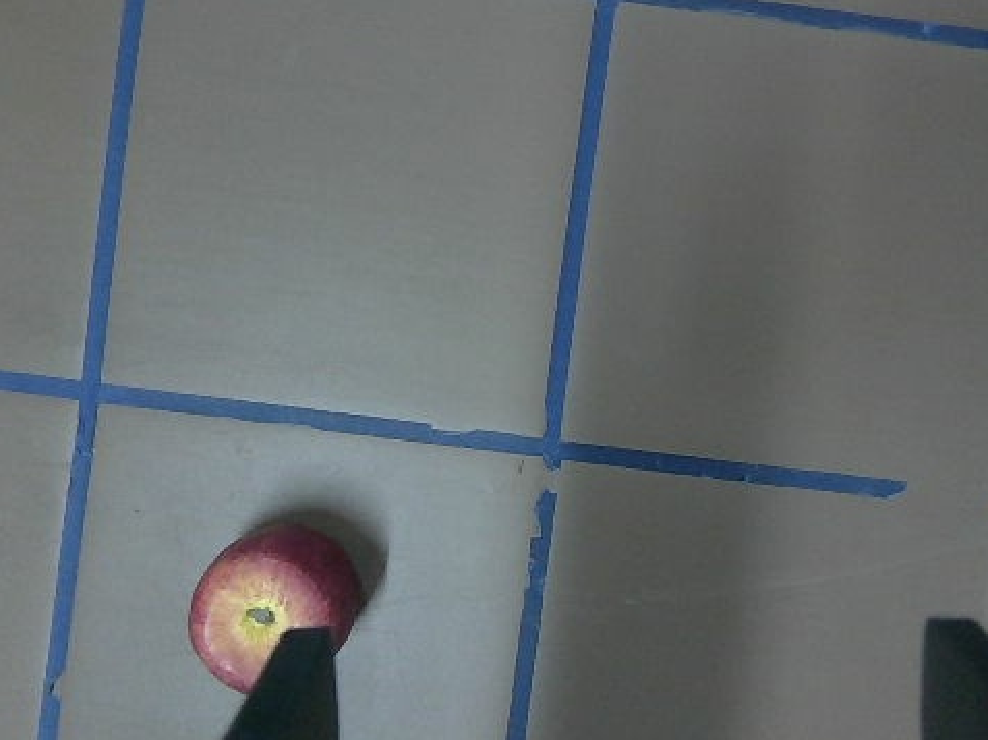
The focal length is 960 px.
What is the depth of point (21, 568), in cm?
49.4
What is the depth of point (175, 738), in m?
0.50
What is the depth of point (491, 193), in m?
0.49
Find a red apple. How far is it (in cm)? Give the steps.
Location: (286, 575)
Opposite edges: (191, 640), (351, 563)
Size in pixels = sqrt((351 - 191)^2 + (640 - 563)^2) = 178 px
True size: about 7.9 cm
Depth = focal length * true size / size in pixels = 960 * 7.9 / 178 = 42.6 cm
